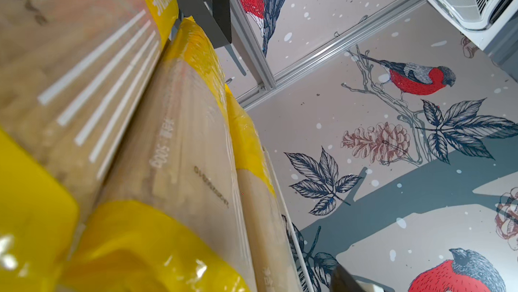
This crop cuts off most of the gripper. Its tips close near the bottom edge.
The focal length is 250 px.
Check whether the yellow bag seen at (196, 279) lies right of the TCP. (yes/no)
No.

